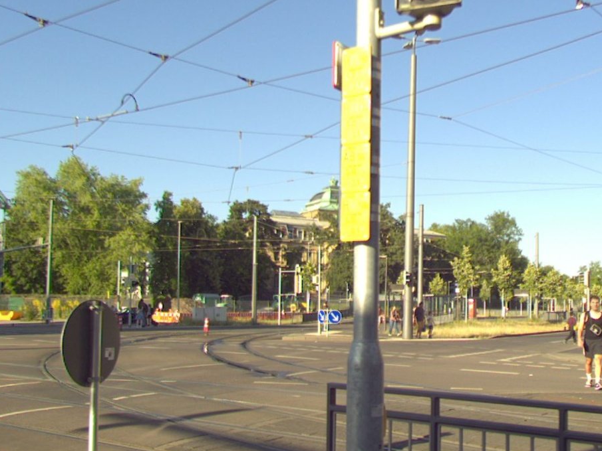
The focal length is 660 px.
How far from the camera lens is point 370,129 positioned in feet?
9.02

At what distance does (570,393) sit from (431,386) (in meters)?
2.53

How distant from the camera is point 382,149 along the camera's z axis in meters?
2.73

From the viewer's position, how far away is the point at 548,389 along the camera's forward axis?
39.1ft

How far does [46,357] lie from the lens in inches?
786

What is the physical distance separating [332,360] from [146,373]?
6.24 metres

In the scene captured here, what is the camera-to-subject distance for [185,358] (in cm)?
1912

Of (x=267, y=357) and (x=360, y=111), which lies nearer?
(x=360, y=111)

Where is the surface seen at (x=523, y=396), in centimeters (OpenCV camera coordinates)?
(381, 282, 1083)

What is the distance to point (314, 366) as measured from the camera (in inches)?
663

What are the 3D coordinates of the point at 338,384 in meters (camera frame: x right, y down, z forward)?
(0.74, 2.98, 12.56)

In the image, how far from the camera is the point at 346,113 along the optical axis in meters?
2.83

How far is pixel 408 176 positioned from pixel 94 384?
71.4 feet

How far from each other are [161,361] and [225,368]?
8.66 ft

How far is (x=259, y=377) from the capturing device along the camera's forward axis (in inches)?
547

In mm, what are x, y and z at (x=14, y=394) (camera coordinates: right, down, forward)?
(-4638, 2703, 11211)

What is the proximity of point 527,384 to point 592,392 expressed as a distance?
5.09 ft

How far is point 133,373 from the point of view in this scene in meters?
14.7

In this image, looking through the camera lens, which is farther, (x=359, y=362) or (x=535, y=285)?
(x=535, y=285)

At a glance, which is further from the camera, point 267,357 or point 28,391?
point 267,357

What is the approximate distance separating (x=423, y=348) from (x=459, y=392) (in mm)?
15061

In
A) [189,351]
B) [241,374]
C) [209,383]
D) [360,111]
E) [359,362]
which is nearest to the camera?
[360,111]

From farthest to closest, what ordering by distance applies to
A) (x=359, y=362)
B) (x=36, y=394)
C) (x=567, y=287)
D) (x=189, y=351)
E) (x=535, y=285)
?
(x=567, y=287)
(x=535, y=285)
(x=189, y=351)
(x=359, y=362)
(x=36, y=394)
